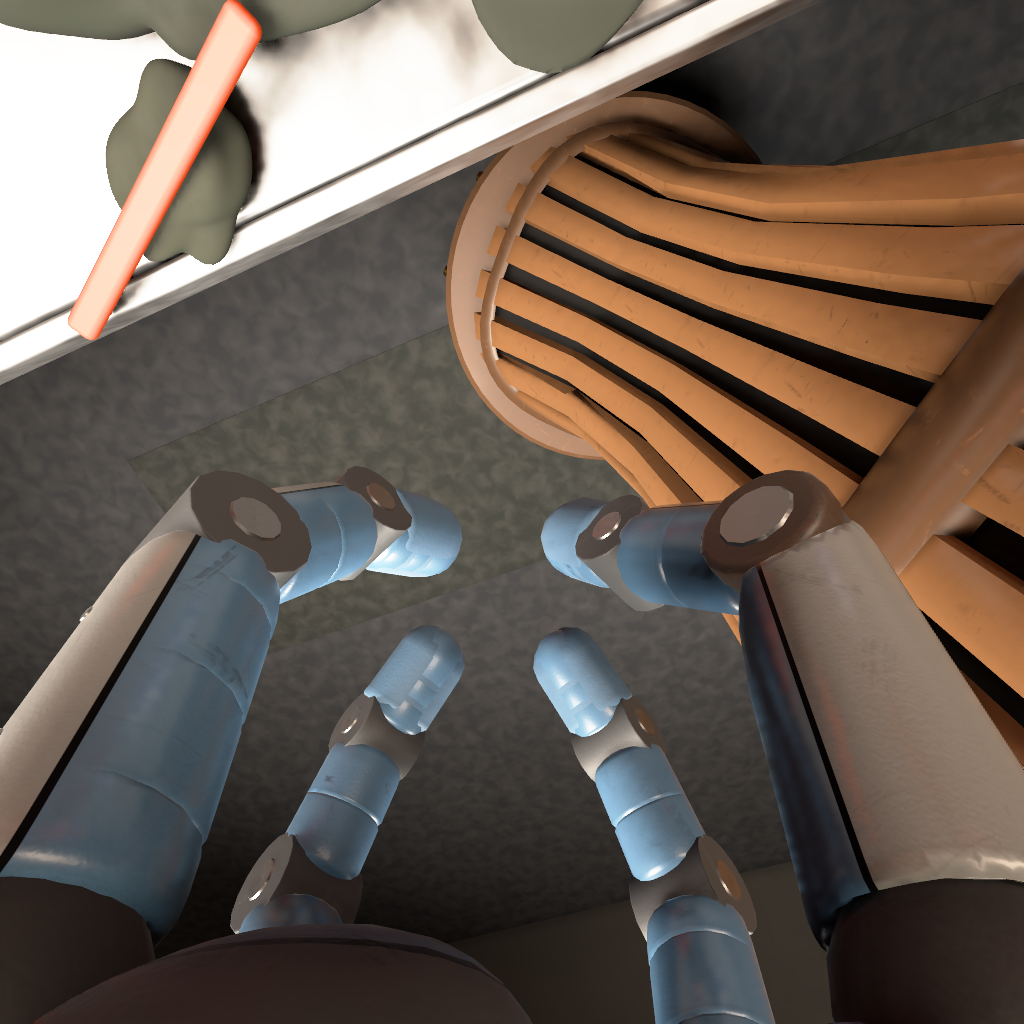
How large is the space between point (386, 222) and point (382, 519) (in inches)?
48.64

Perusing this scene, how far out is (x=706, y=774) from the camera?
1.892 meters

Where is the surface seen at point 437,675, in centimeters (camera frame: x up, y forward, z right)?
(-4.8, 16.6, -2.2)

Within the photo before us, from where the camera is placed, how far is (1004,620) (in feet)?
0.692

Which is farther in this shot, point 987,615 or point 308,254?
point 308,254

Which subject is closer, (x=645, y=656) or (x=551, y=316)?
(x=551, y=316)

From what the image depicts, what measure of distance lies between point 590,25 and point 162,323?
124.4cm

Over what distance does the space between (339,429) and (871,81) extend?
51.11 inches

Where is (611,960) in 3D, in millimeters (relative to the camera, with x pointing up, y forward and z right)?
(-1615, 2037, 358)

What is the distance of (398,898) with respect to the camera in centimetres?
217.5

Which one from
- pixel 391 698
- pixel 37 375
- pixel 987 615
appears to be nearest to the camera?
pixel 391 698

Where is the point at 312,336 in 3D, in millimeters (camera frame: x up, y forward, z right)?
(396, 1275, -450)

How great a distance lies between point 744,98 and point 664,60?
36.48 inches

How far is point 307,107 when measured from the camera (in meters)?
0.391

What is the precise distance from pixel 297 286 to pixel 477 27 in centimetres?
98.0

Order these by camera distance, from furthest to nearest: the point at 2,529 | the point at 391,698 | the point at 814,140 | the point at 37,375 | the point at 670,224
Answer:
the point at 2,529 > the point at 37,375 > the point at 814,140 > the point at 670,224 > the point at 391,698

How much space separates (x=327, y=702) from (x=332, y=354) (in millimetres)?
1062

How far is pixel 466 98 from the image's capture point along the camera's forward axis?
15.32 inches

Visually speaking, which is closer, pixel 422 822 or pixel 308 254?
pixel 308 254

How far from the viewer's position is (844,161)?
3.715ft

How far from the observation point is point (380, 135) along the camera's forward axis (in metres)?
0.398

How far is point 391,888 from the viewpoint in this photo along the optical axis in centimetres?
214.8

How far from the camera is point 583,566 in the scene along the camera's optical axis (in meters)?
0.137
